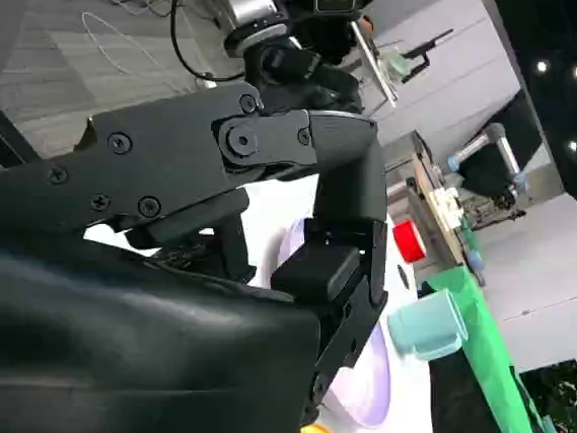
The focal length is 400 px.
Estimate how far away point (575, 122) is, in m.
3.572
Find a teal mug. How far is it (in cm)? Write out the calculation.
Pixel: (428, 327)
Edges: (415, 301), (438, 358)
Apparent size = √((438 − 415)² + (358 − 301)²) = 61 px
Physical size ≈ 8.9 cm
Depth = focal length × physical size / apparent size = 400 × 8.9 / 61 = 58.4 cm
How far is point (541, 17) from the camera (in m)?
3.273
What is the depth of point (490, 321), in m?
1.159
